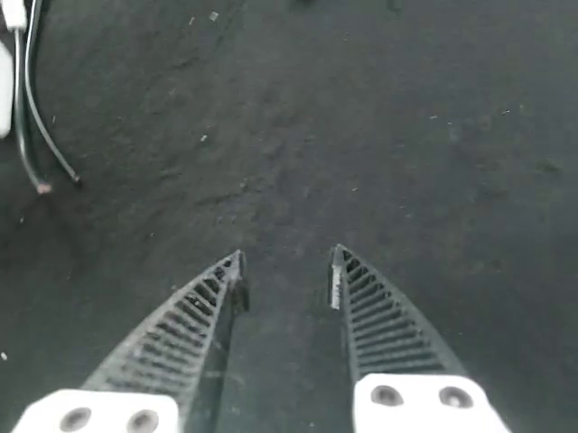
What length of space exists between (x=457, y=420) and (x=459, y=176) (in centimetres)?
17.7

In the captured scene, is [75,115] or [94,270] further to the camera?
[75,115]

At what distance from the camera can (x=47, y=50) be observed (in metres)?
0.226

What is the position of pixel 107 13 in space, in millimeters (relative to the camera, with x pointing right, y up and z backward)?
(-101, 113, -237)

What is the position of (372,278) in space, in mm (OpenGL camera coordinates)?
(26, -20, -121)

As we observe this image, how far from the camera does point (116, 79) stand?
224mm

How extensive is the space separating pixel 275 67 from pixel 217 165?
0.071 m

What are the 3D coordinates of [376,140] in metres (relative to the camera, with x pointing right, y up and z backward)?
(0.052, 0.039, -0.230)

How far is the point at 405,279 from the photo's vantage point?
0.206 m

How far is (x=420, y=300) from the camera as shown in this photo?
7.99 inches

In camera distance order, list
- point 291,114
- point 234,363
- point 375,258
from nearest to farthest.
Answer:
point 234,363
point 375,258
point 291,114

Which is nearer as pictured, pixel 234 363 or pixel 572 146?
pixel 234 363

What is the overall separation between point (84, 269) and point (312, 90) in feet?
0.499

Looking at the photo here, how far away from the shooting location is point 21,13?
0.756 feet

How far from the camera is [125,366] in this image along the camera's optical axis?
0.087 metres

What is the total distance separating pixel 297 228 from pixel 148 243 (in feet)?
0.240

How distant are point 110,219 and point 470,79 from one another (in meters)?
0.220

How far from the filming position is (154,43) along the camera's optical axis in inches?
9.22

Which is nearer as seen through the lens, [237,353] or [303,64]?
[237,353]

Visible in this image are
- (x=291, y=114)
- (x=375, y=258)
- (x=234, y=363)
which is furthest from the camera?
(x=291, y=114)

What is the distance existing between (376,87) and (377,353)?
18.4 cm

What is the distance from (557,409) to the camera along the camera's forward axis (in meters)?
0.195

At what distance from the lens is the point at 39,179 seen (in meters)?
0.202
